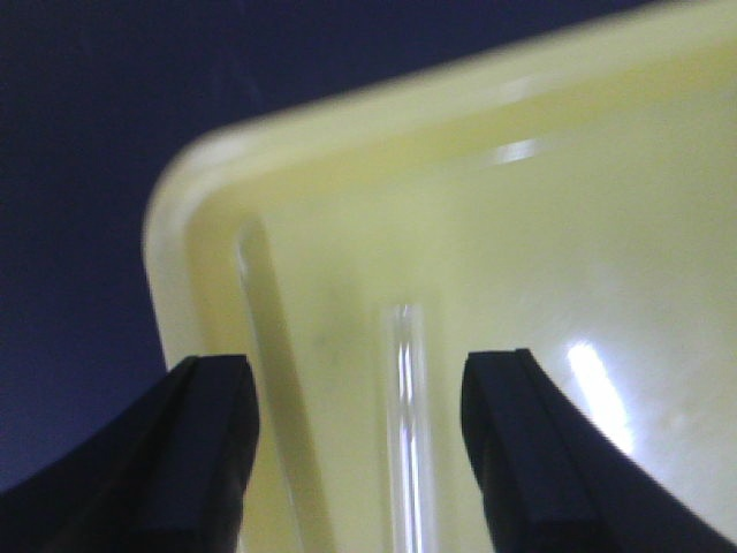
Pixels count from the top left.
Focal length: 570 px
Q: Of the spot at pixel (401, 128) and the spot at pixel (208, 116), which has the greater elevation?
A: the spot at pixel (401, 128)
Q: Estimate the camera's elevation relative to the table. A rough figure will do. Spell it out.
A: twenty-two centimetres
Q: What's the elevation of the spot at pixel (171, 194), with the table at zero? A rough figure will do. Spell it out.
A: three centimetres
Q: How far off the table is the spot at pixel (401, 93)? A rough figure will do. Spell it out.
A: three centimetres
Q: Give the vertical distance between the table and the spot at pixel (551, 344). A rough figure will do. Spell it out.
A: zero centimetres
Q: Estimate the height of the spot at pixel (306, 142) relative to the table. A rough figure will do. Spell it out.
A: three centimetres
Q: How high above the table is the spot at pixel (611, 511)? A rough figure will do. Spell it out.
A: fifteen centimetres
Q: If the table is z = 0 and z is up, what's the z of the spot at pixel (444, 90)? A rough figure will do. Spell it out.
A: three centimetres
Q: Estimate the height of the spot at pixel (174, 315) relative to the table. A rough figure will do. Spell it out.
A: three centimetres
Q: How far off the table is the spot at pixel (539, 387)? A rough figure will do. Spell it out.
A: twelve centimetres
